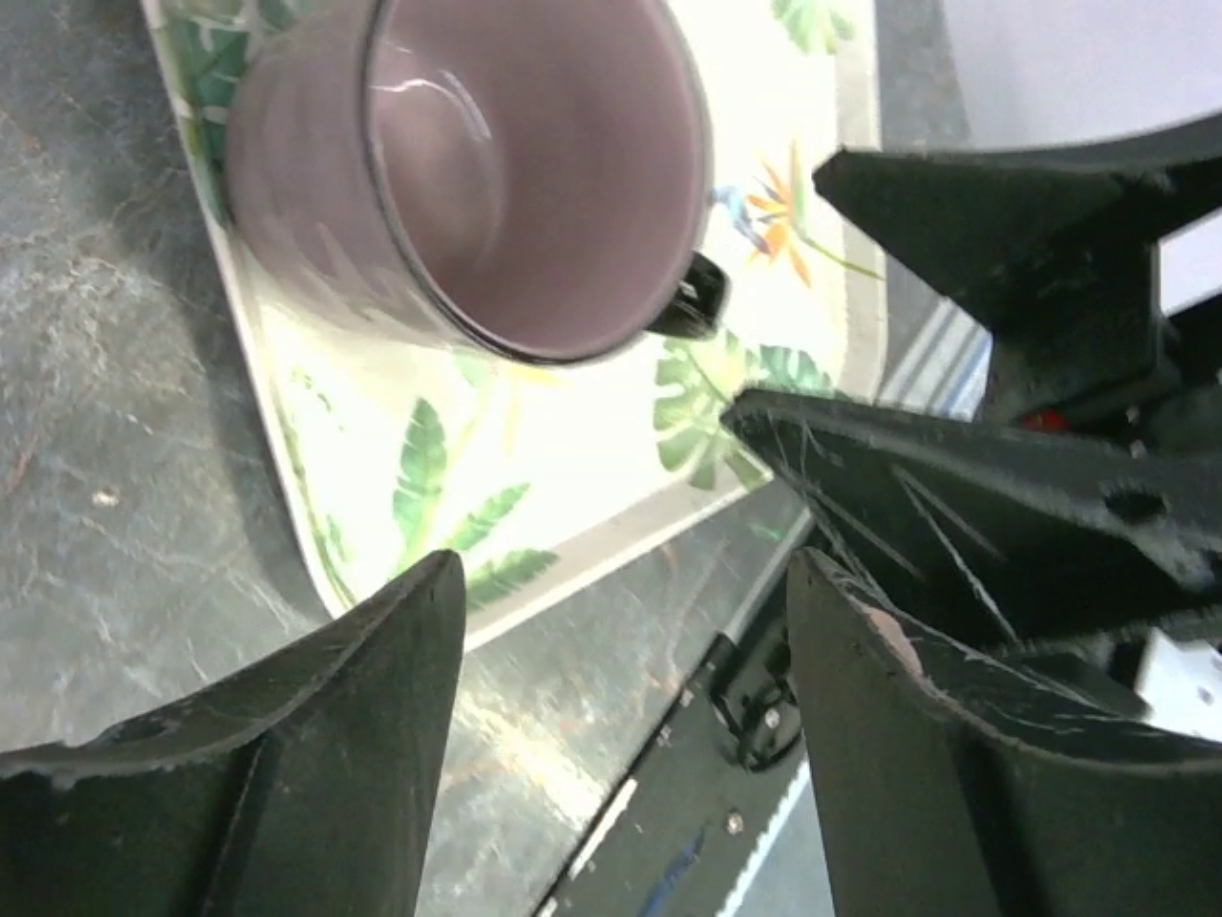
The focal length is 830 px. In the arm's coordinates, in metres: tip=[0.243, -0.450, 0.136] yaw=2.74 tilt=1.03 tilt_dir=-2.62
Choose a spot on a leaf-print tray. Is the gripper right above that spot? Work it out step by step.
Leaf-print tray: at (539, 469)
Going straight down, the gripper lands at: (329, 489)
Gap right in the picture ≈ 0.076 m
Gap up in the picture ≈ -0.002 m
Picture right, in the arm's axes = (cos(yaw), sin(yaw)) = (cos(2.74), sin(2.74)) = (-0.920, 0.391)
Picture up, in the arm's axes = (-sin(yaw), cos(yaw)) = (-0.391, -0.920)
Move = gap right * picture right + gap up * picture up = 0.076 * (-0.920, 0.391) + (-0.002) * (-0.391, -0.920) = (-0.069, 0.032) m
Target = tip + move = (0.243, -0.450) + (-0.069, 0.032) = (0.174, -0.418) m
Length of the move = sqrt((-0.069)^2 + 0.032^2) = 0.076 m
Lined up (within 0.02 m)? 0.076 >= 0.02, so no
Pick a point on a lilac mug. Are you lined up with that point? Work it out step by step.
Lilac mug: at (470, 134)
Going straight down, the gripper lands at: (329, 489)
Gap right in the picture ≈ 0.044 m
Gap up in the picture ≈ 0.103 m
Picture right, in the arm's axes = (cos(yaw), sin(yaw)) = (cos(2.74), sin(2.74)) = (-0.920, 0.391)
Picture up, in the arm's axes = (-sin(yaw), cos(yaw)) = (-0.391, -0.920)
Move = gap right * picture right + gap up * picture up = 0.044 * (-0.920, 0.391) + 0.103 * (-0.391, -0.920) = (-0.081, -0.078) m
Target = tip + move = (0.243, -0.450) + (-0.081, -0.078) = (0.162, -0.528) m
Length of the move = sqrt((-0.081)^2 + (-0.078)^2) = 0.112 m
Lined up (within 0.02 m)? 0.112 >= 0.02, so no
